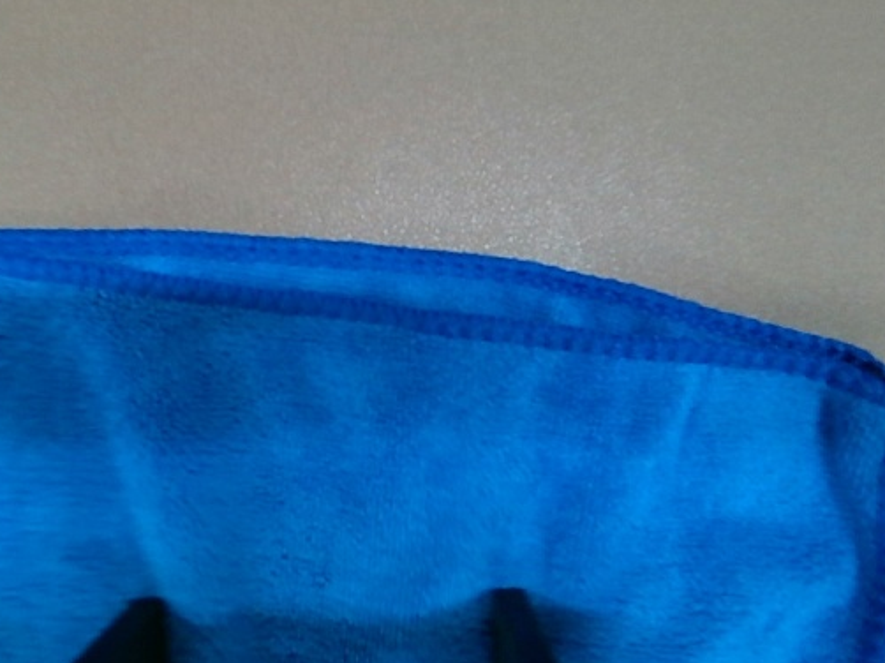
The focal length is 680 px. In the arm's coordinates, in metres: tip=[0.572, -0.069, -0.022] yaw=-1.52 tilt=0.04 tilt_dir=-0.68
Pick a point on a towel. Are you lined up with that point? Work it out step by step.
Towel: pixel (332, 434)
Where the gripper would land: (327, 614)
Offset right in the image: about 0.002 m
Offset up in the image: about 0.048 m
Image right, in the arm's axes = (cos(yaw), sin(yaw)) = (cos(-1.52), sin(-1.52)) = (0.051, -0.999)
Image up, in the arm's axes = (-sin(yaw), cos(yaw)) = (0.999, 0.051)
Move = offset right * image right + offset up * image up = 0.002 * (0.051, -0.999) + 0.048 * (0.999, 0.051) = (0.048, 0.000) m
Target = tip + move = (0.572, -0.069) + (0.048, 0.000) = (0.620, -0.069) m
Distance to move = sqrt(0.048^2 + 0.000^2) = 0.048 m
Lined up (within 0.02 m)? 0.048 >= 0.02, so no
